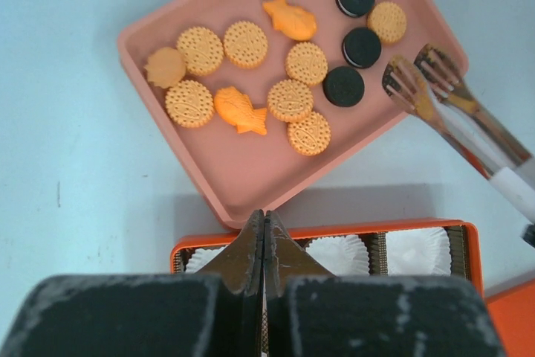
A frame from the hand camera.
If this photo were flipped top-to-bottom, would the fish-shaped orange cookie at (237, 111) appear to the right or left of the black cookie at (344, 85)?
(A) left
(B) right
-> (A)
Suppose the fish-shaped orange cookie at (237, 111) and the black cookie at (344, 85) swapped positions. From the camera's view, which side of the black cookie at (344, 85) would the fish-shaped orange cookie at (237, 111) sit on, right or left?
(A) right
(B) left
-> (A)
